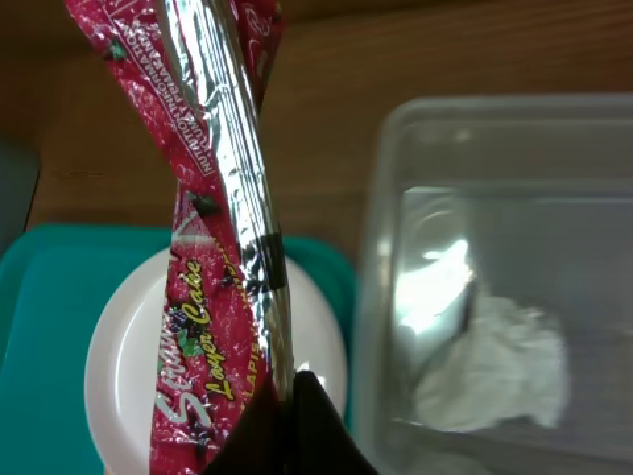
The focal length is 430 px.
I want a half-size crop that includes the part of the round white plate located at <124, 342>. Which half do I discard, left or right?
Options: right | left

right

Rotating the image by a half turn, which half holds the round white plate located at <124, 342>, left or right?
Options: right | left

right

